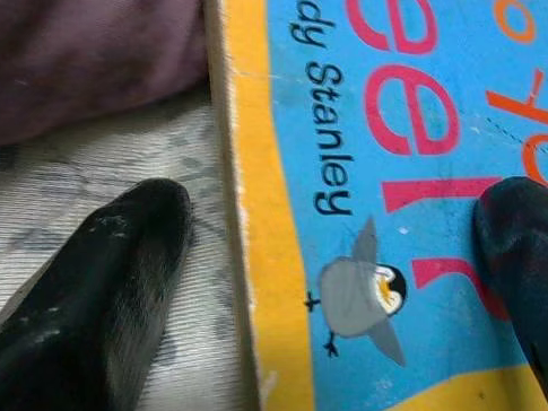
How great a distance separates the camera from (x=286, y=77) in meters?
0.093

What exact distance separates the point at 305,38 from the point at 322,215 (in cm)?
3.9

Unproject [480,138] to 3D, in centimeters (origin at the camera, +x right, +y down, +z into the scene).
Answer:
(5.1, -1.7, 11.0)

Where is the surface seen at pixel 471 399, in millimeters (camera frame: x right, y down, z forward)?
(40, 39, 93)

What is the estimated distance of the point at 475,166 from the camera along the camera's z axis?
0.352 ft

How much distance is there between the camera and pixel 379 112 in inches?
3.96

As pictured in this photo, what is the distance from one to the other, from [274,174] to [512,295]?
0.166 ft

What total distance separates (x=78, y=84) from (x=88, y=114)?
0.015 m

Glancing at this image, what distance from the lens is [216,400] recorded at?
101 millimetres

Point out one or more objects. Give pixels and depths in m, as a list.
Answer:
- book (428, 169): 0.102 m

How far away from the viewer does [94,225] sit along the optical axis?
3.06 inches

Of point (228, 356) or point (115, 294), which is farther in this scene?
point (228, 356)

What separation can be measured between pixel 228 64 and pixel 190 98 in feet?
0.110

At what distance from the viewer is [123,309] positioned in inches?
2.76

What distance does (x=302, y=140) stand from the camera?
0.301 ft

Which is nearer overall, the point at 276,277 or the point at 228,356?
the point at 276,277

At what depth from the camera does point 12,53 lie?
76mm
